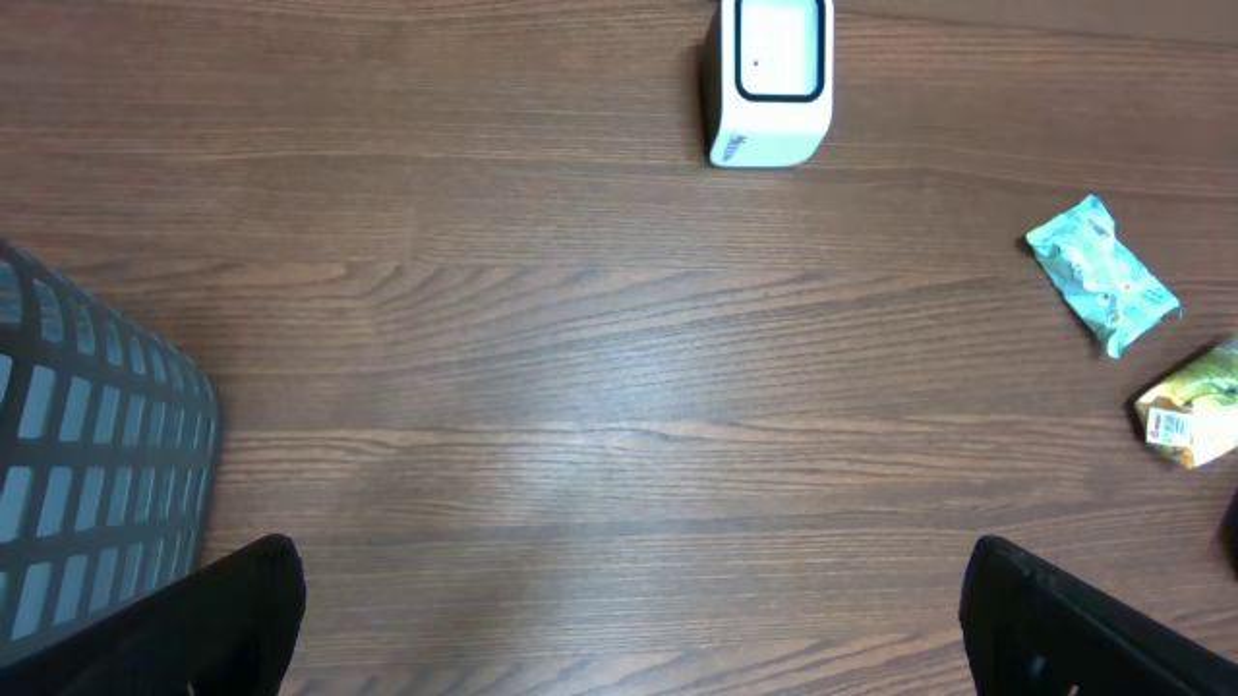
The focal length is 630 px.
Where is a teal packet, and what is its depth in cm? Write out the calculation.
Location: (1115, 292)
Opposite edges: (1056, 216), (1146, 331)
Size in the image = sqrt((1146 - 1056)^2 + (331 - 216)^2) = 146 px
Physical size ≈ 12.0 cm
Depth = focal length * physical size / size in the image = 630 * 12.0 / 146 = 51.8 cm
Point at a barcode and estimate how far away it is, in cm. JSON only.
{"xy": [1167, 424], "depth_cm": 51.3}
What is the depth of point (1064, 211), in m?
0.573
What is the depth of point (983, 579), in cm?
8.4
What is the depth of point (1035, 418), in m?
0.526
